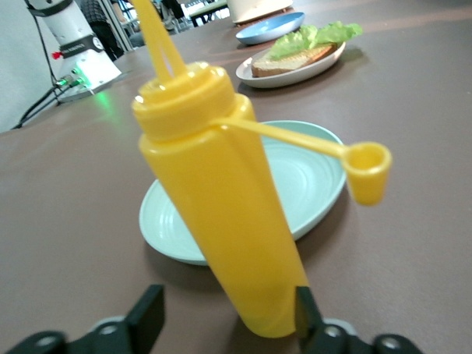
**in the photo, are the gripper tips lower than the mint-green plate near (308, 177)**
Yes.

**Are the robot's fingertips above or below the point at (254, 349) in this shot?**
The robot's fingertips appear above the point at (254, 349) in the shot.

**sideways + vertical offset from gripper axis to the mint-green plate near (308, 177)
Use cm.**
The gripper should go 6.5 cm right and 5.6 cm up.

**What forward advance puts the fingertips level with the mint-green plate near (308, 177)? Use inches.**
4.8 in or so.

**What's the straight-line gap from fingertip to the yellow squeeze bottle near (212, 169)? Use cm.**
I estimate 8.3 cm.

